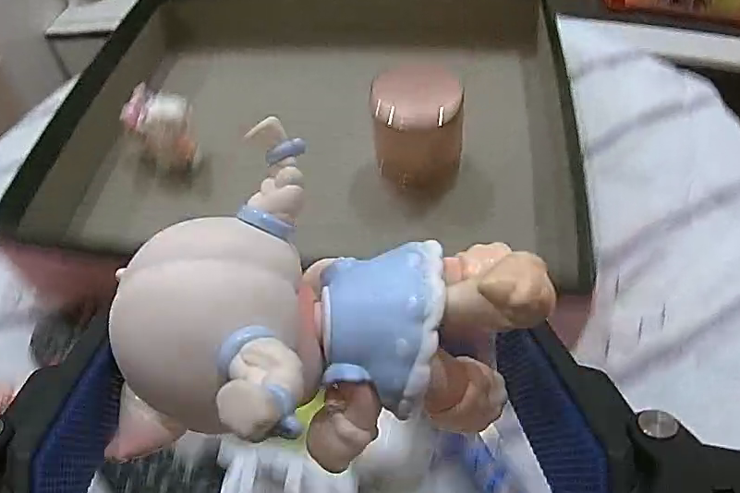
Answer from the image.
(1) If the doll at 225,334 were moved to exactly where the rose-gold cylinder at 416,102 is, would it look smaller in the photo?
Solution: yes
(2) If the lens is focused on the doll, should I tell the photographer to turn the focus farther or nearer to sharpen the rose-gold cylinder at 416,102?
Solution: farther
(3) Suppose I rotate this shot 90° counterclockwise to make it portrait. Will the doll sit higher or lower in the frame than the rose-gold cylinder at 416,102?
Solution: lower
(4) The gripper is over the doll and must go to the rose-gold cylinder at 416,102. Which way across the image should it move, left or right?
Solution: right
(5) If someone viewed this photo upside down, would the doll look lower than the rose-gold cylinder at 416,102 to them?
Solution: no
